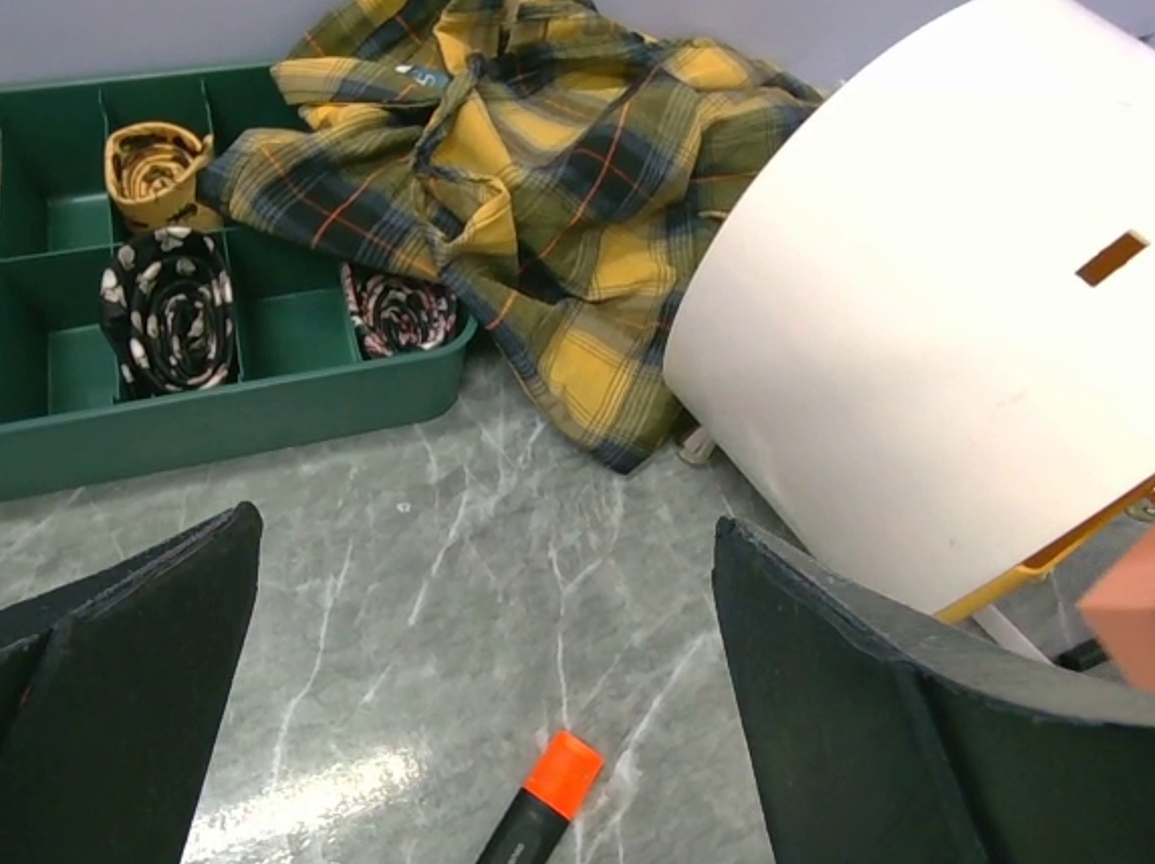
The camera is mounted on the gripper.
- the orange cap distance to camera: 368mm
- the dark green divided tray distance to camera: 367mm
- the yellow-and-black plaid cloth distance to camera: 437mm
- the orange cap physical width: 27mm
